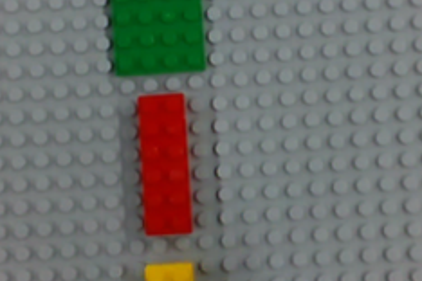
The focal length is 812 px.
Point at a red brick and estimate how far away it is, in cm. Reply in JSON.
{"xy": [166, 163], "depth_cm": 27.4}
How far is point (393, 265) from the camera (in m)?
0.278
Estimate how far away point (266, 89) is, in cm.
28.4
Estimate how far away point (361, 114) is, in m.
0.281
